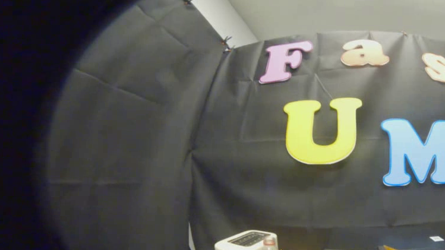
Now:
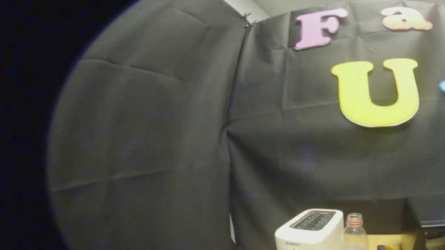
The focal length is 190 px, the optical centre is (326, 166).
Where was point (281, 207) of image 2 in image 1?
[232, 226]
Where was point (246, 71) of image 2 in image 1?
[214, 100]
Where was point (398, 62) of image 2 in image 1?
[344, 102]
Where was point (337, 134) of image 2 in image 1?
[282, 167]
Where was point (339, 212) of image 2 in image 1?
[273, 235]
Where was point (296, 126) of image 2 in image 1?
[248, 157]
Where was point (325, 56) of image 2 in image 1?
[283, 92]
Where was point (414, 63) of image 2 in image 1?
[359, 102]
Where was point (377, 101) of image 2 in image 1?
[318, 140]
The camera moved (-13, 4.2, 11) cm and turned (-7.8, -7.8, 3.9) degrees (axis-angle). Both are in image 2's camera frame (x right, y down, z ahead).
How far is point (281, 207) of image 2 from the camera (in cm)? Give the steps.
Match in image 1: (232, 226)
Lens distortion: too large to triangulate
Depth ≈ 78.3 cm
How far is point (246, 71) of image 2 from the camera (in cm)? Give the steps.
Match in image 1: (214, 100)
Lens distortion: too large to triangulate
Depth ≈ 77.8 cm
